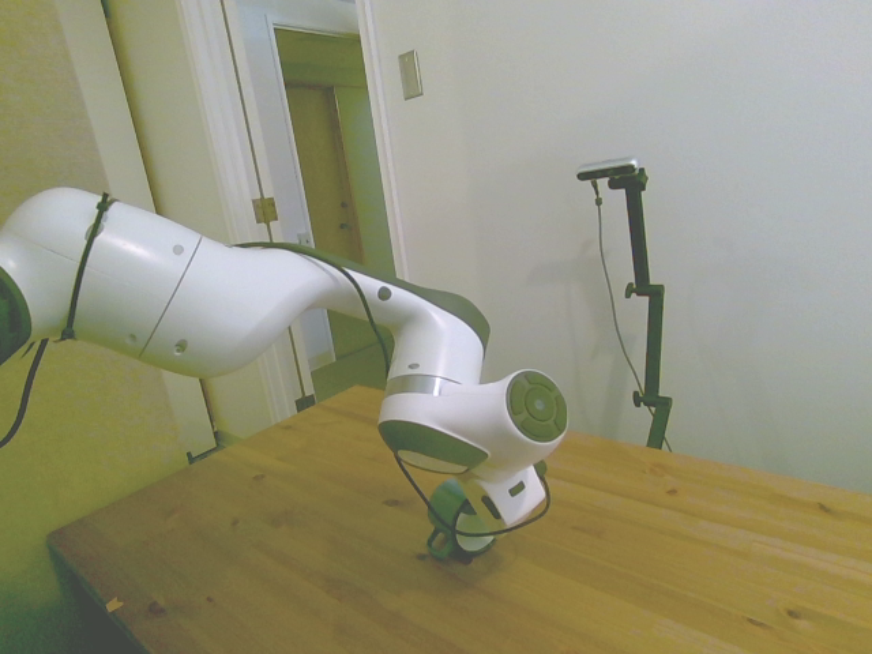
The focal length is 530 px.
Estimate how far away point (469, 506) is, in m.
0.711
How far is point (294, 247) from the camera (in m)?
0.475
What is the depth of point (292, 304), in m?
0.441
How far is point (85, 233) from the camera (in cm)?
35.3
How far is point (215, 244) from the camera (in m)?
0.415
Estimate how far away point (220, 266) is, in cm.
39.9
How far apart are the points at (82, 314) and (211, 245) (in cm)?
9.8
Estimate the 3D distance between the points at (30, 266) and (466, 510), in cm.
56.6
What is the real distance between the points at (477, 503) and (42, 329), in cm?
49.1
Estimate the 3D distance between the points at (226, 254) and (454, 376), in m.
0.231
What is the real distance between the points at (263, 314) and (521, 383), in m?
0.233
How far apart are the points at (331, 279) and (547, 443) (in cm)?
24.3
